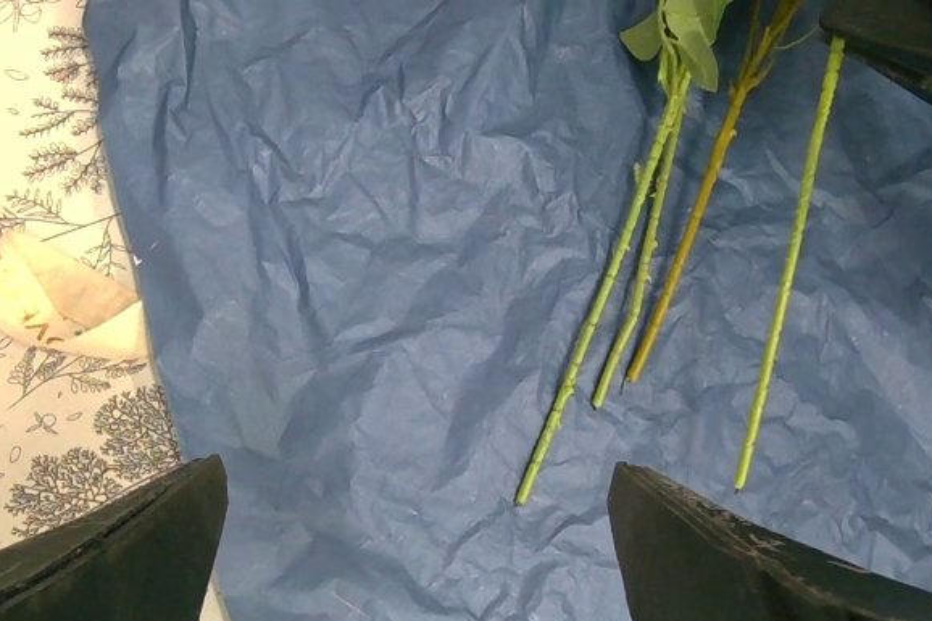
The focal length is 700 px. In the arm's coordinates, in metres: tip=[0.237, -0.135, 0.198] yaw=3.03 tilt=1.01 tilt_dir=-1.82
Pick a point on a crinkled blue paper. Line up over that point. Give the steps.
Crinkled blue paper: pixel (374, 152)
Where the gripper would land: (338, 482)
Error right in the image ≈ 0.013 m
Error up in the image ≈ 0.160 m
Image right, in the arm's axes = (cos(yaw), sin(yaw)) = (cos(3.03), sin(3.03)) = (-0.994, 0.111)
Image up, in the arm's axes = (-sin(yaw), cos(yaw)) = (-0.111, -0.994)
Move = error right × image right + error up × image up = 0.013 × (-0.994, 0.111) + 0.160 × (-0.111, -0.994) = (-0.031, -0.158) m
Goal = tip + move = (0.237, -0.135) + (-0.031, -0.158) = (0.206, -0.293) m
Distance to move = √((-0.031)² + (-0.158)²) = 0.161 m
Already lined up (within 0.02 m)? 0.161 ≥ 0.02, so no
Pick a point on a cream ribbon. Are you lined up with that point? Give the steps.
Cream ribbon: pixel (55, 305)
Where the gripper would land: (338, 482)
Error right in the image ≈ -0.127 m
Error up in the image ≈ 0.077 m
Image right, in the arm's axes = (cos(yaw), sin(yaw)) = (cos(3.03), sin(3.03)) = (-0.994, 0.111)
Image up, in the arm's axes = (-sin(yaw), cos(yaw)) = (-0.111, -0.994)
Move = error right × image right + error up × image up = -0.127 × (-0.994, 0.111) + 0.077 × (-0.111, -0.994) = (0.118, -0.091) m
Goal = tip + move = (0.237, -0.135) + (0.118, -0.091) = (0.355, -0.226) m
Distance to move = √(0.118² + (-0.091)²) = 0.149 m
Lined up (within 0.02 m)? 0.149 ≥ 0.02, so no
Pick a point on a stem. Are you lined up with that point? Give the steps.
Stem: pixel (834, 49)
Where the gripper would land: (338, 482)
Error right in the image ≈ 0.216 m
Error up in the image ≈ 0.199 m
Image right, in the arm's axes = (cos(yaw), sin(yaw)) = (cos(3.03), sin(3.03)) = (-0.994, 0.111)
Image up, in the arm's axes = (-sin(yaw), cos(yaw)) = (-0.111, -0.994)
Move = error right × image right + error up × image up = 0.216 × (-0.994, 0.111) + 0.199 × (-0.111, -0.994) = (-0.237, -0.174) m
Goal = tip + move = (0.237, -0.135) + (-0.237, -0.174) = (0.000, -0.309) m
Distance to move = √((-0.237)² + (-0.174)²) = 0.294 m
Lined up (within 0.02 m)? 0.294 ≥ 0.02, so no
